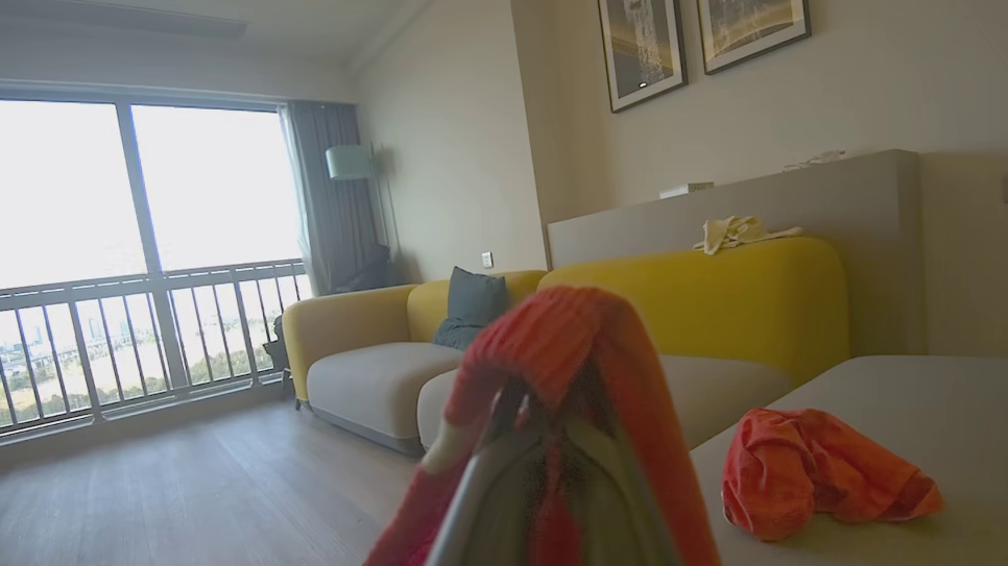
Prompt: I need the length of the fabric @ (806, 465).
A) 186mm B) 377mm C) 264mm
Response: A) 186mm

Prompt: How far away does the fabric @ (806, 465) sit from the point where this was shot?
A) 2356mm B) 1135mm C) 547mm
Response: C) 547mm

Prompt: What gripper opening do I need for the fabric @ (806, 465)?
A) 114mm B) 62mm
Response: A) 114mm

